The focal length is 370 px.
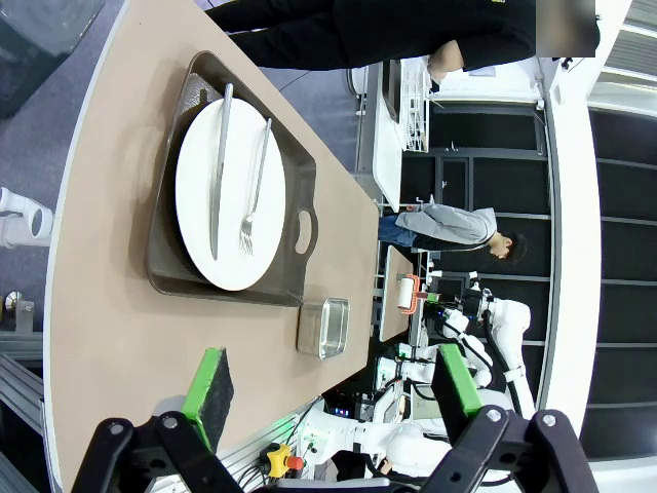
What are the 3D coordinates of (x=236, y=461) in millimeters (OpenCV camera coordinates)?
(-219, 502, 779)

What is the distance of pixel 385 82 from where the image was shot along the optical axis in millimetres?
1541

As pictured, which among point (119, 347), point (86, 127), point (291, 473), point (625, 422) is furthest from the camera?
point (625, 422)

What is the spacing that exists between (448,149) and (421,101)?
2462 mm

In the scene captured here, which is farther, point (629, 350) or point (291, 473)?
point (629, 350)

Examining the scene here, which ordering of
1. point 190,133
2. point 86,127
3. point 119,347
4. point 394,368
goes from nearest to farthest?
point 86,127 < point 119,347 < point 190,133 < point 394,368

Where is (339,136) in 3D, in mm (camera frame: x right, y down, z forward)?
(95, -967, 3016)

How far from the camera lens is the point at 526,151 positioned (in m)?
3.992

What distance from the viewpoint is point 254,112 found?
50.2 cm

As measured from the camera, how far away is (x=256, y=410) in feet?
1.921

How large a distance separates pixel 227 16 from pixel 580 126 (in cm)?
424.6

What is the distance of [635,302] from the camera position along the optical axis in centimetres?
316.7

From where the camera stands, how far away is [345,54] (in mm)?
1089

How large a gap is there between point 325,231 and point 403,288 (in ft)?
1.601

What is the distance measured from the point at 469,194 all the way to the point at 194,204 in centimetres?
436.7

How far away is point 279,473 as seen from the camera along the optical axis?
0.868 m

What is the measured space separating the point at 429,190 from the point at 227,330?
4.323 metres

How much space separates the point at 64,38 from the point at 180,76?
0.533m

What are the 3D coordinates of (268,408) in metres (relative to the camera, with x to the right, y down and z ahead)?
(-0.106, 0.280, 0.623)

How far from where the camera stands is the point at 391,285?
7.782 ft

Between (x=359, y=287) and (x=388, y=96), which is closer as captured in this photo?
(x=359, y=287)

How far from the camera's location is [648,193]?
3.193m
